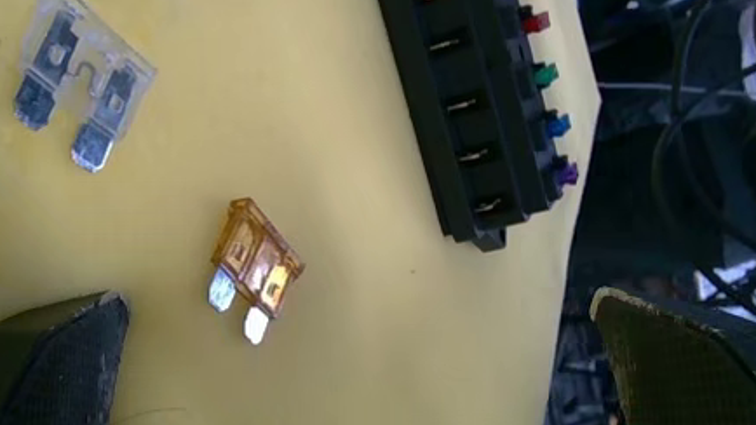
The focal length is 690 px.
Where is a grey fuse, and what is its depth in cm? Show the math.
Position in the image: (84, 77)
Endpoints: (25, 39), (132, 120)
Size in pixels = sqrt((132 - 25)**2 + (120 - 39)**2) = 134 px
Real size ~ 1.8 cm
Distance from the camera = focal length * real size / size in pixels = 690 * 1.8 / 134 = 9.3 cm
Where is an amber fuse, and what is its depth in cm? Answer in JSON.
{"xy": [255, 262], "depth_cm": 12.0}
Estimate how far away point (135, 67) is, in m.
0.104
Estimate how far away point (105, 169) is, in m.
0.097
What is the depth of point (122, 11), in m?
0.105
